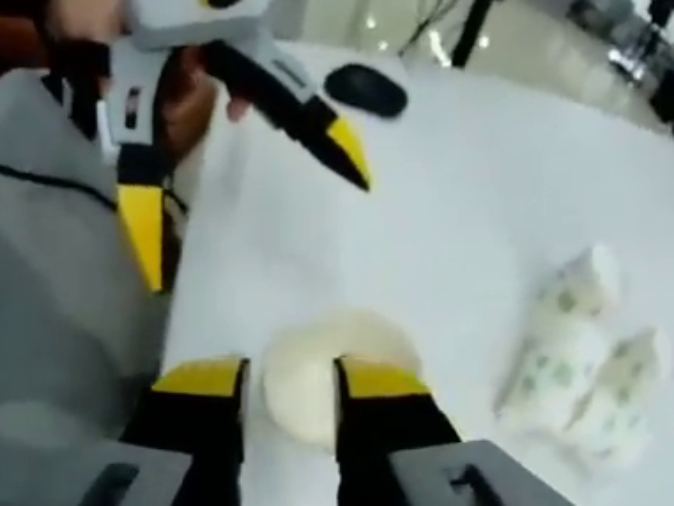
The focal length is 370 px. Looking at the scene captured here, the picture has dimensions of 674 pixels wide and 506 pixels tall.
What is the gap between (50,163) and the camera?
174mm

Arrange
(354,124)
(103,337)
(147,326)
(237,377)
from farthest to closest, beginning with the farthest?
(354,124) → (147,326) → (103,337) → (237,377)

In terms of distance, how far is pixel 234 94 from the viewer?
22.2cm

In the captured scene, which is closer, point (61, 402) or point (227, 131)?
point (61, 402)

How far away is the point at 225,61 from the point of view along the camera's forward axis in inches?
7.86

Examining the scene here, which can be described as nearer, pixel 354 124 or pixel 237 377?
pixel 237 377

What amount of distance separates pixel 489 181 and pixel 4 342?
1.450 feet

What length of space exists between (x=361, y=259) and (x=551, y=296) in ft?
0.548

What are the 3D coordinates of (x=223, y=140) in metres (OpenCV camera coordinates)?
(-0.107, -0.106, 0.335)

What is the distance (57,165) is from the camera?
180mm

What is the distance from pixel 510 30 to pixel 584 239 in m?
3.380

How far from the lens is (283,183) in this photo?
0.324 meters

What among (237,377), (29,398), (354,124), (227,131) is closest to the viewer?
(237,377)

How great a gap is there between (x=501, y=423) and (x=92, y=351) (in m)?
0.295

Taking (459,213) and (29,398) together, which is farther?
(459,213)

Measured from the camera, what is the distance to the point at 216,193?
30.3 centimetres

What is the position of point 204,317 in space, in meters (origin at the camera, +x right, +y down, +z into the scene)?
(-0.091, 0.047, 0.250)

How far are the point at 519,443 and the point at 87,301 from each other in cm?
33.1

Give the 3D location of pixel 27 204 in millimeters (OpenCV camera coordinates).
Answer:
(-175, -21, 160)

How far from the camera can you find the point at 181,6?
12.8 cm

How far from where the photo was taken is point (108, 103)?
0.148 metres

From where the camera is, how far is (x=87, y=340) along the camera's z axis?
0.200 meters

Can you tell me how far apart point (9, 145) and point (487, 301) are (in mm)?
364
